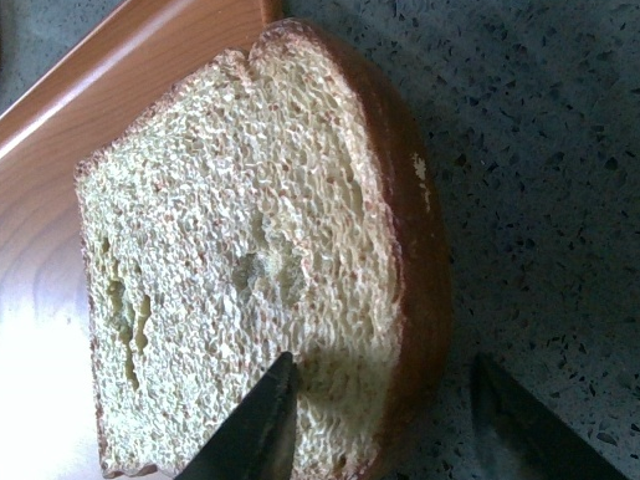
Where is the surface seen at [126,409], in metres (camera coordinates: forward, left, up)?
(0.156, 0.061, -0.053)

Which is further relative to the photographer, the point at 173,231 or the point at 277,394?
the point at 173,231

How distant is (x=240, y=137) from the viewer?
0.116 m

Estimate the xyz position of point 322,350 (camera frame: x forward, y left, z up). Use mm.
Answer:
(97, -1, -22)

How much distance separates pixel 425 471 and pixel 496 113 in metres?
0.090

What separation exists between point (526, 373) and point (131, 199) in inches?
4.79

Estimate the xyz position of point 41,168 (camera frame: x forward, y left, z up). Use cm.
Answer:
(24.6, 13.5, 3.5)

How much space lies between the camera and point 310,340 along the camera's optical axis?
0.328 ft

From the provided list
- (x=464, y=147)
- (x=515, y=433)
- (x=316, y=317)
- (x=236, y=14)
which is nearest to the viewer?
(x=515, y=433)

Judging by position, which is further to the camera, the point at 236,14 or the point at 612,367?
the point at 236,14

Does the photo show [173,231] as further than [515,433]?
Yes

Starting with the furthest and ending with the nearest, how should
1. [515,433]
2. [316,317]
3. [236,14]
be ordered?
[236,14]
[316,317]
[515,433]

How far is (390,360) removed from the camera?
0.086 m

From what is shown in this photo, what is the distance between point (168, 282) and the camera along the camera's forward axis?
0.138 m

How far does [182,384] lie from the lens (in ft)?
0.432

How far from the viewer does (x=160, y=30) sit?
0.628ft

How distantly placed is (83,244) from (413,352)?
0.141 meters

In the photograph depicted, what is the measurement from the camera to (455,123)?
0.122 m

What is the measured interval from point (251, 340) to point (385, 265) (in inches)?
1.63

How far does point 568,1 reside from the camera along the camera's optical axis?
10.8 cm

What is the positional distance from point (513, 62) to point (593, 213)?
0.040 metres

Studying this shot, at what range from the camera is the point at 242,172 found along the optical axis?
115mm

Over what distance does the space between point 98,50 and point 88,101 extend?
2.4 cm
